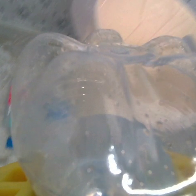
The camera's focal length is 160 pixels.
Okay, the spot at (12, 165) versus the spot at (134, 27): which one's closer to the camera?
=> Pretty sure it's the spot at (12, 165).
Okay, the spot at (23, 14) versus the spot at (117, 16): which one's closer to the camera?
=> Pretty sure it's the spot at (117, 16).
Okay, the spot at (10, 73) versus the spot at (17, 169): which one's closer to the camera?
=> Pretty sure it's the spot at (17, 169).
